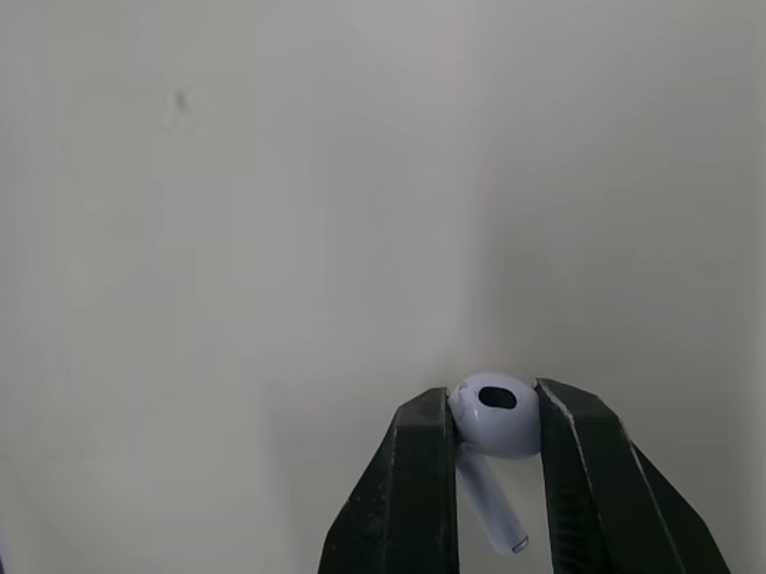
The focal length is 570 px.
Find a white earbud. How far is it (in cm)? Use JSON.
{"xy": [495, 409], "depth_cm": 9.3}
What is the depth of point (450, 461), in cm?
7.3
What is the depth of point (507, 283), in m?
0.10
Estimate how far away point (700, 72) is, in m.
0.09
